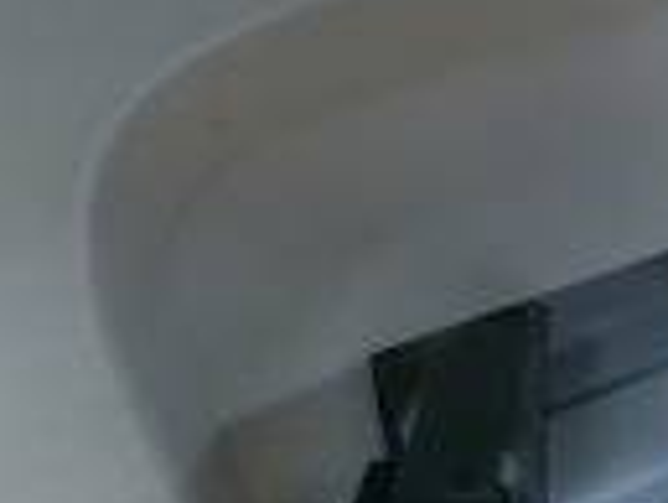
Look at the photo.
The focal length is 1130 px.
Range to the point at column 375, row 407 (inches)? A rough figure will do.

Around 3 inches.

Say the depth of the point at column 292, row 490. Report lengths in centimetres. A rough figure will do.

It's roughly 9 centimetres from the lens.

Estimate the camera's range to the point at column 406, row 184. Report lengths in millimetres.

Approximately 74 millimetres.

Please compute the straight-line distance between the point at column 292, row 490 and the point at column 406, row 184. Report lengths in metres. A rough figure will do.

They're about 0.03 metres apart.

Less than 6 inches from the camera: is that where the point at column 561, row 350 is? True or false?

true

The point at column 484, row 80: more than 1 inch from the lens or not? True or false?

true

